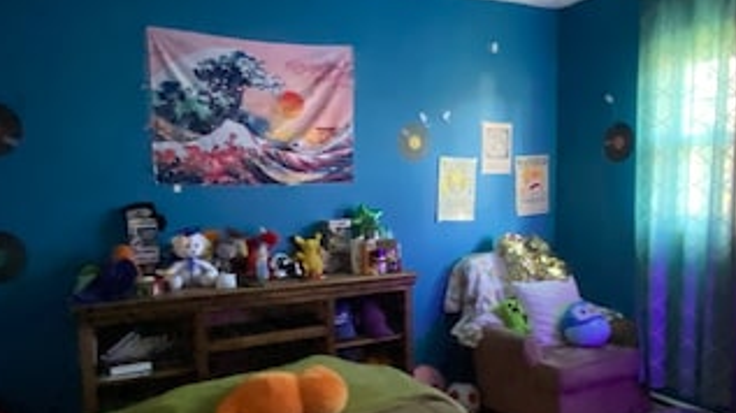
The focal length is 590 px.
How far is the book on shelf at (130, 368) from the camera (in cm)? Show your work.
Endpoints: (107, 373), (153, 367)
True size ~ 20.1 cm
Size in the image = sqrt((153 - 107)**2 + (373 - 367)**2) = 46 px
Depth = focal length * true size / size in the image = 590 * 20.1 / 46 = 257.8 cm
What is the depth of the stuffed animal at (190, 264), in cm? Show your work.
Endpoints: (190, 232), (190, 287)
True size ~ 25.9 cm
Size in the image = 287 - 232 = 55 px
Depth = focal length * true size / size in the image = 590 * 25.9 / 55 = 277.8 cm
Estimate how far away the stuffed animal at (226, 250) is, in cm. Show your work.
Endpoints: (227, 227), (227, 271)
True size ~ 21.5 cm
Size in the image = 271 - 227 = 44 px
Depth = focal length * true size / size in the image = 590 * 21.5 / 44 = 288.3 cm
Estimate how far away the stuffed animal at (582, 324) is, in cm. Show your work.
Endpoints: (559, 325), (611, 325)
True size ~ 28.4 cm
Size in the image = 611 - 559 = 52 px
Depth = focal length * true size / size in the image = 590 * 28.4 / 52 = 322.2 cm
